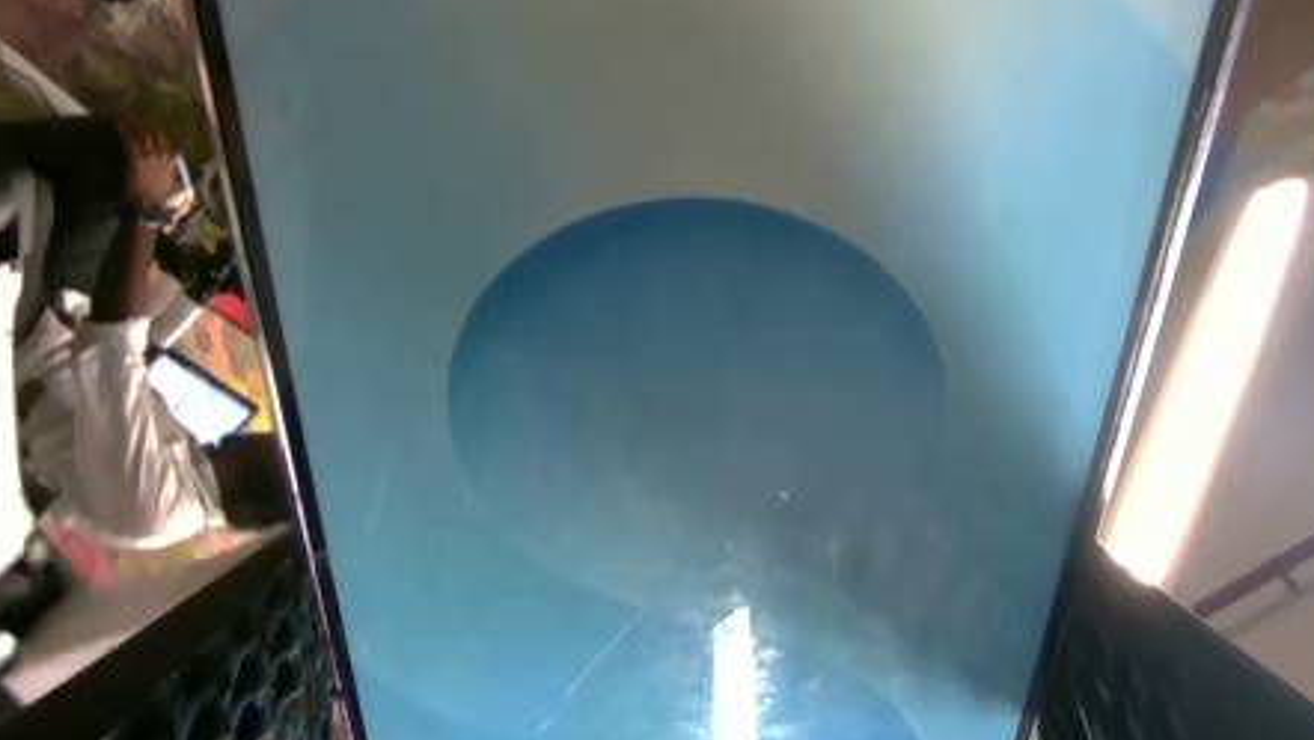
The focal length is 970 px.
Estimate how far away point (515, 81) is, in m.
0.069
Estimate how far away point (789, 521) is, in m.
0.085
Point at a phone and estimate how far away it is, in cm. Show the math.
Position in the image: (711, 93)
Opposite edges: (251, 289), (1160, 289)
Apparent size = 1160 - 251 = 909 px
Actual size ~ 7.1 cm
Distance from the camera = focal length * actual size / apparent size = 970 * 7.1 / 909 = 7.6 cm
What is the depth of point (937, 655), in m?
0.091
